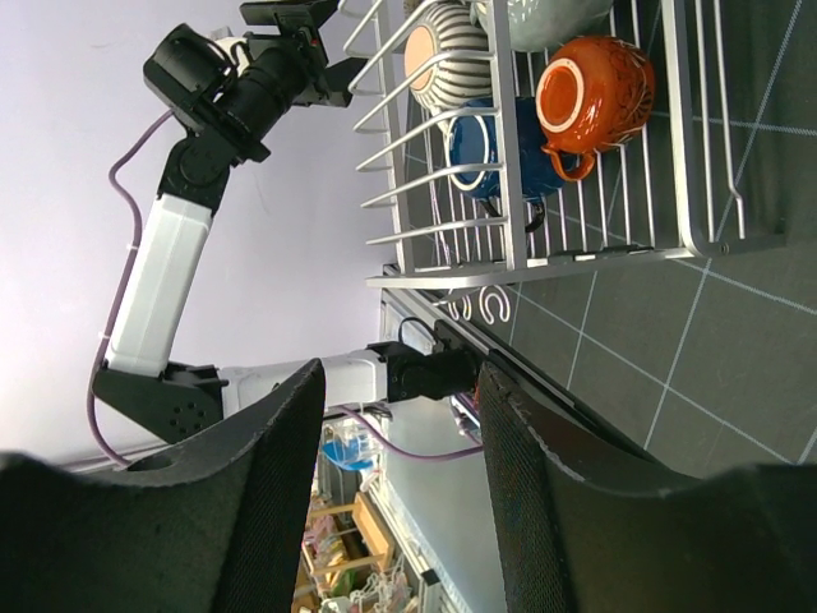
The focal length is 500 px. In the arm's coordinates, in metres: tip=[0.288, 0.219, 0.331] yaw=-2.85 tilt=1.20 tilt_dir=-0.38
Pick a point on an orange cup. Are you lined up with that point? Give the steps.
Orange cup: pixel (596, 83)
Going straight down, the gripper lands: right of the picture
Error right in the picture ~ -0.148 m
Error up in the picture ~ 0.120 m
Picture right, in the arm's axes = (cos(yaw), sin(yaw)) = (cos(-2.85), sin(-2.85)) = (-0.958, -0.287)
Picture up, in the arm's axes = (-sin(yaw), cos(yaw)) = (0.287, -0.958)
Move = error right * picture right + error up * picture up = -0.148 * (-0.958, -0.287) + 0.120 * (0.287, -0.958) = (0.176, -0.072) m
Target = tip + move = (0.288, 0.219) + (0.176, -0.072) = (0.464, 0.147) m
Length of the move = sqrt(0.176**2 + (-0.072)**2) = 0.190 m
Lined up (within 0.02 m)? 0.190 >= 0.02, so no
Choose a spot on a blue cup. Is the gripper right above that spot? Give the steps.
Blue cup: pixel (472, 134)
Going straight down, the gripper lands: right of the picture
Error right in the picture ~ -0.251 m
Error up in the picture ~ 0.091 m
Picture right, in the arm's axes = (cos(yaw), sin(yaw)) = (cos(-2.85), sin(-2.85)) = (-0.958, -0.287)
Picture up, in the arm's axes = (-sin(yaw), cos(yaw)) = (0.287, -0.958)
Move = error right * picture right + error up * picture up = -0.251 * (-0.958, -0.287) + 0.091 * (0.287, -0.958) = (0.267, -0.015) m
Target = tip + move = (0.288, 0.219) + (0.267, -0.015) = (0.555, 0.204) m
Length of the move = sqrt(0.267**2 + (-0.015)**2) = 0.267 m
Lined up (within 0.02 m)? 0.267 >= 0.02, so no
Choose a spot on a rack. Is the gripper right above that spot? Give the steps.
Rack: pixel (661, 198)
Going straight down, the gripper lands: right of the picture
Error right in the picture ~ -0.157 m
Error up in the picture ~ 0.041 m
Picture right, in the arm's axes = (cos(yaw), sin(yaw)) = (cos(-2.85), sin(-2.85)) = (-0.958, -0.287)
Picture up, in the arm's axes = (-sin(yaw), cos(yaw)) = (0.287, -0.958)
Move = error right * picture right + error up * picture up = -0.157 * (-0.958, -0.287) + 0.041 * (0.287, -0.958) = (0.162, 0.006) m
Target = tip + move = (0.288, 0.219) + (0.162, 0.006) = (0.450, 0.225) m
Length of the move = sqrt(0.162**2 + 0.006**2) = 0.162 m
Lined up (within 0.02 m)? 0.162 >= 0.02, so no
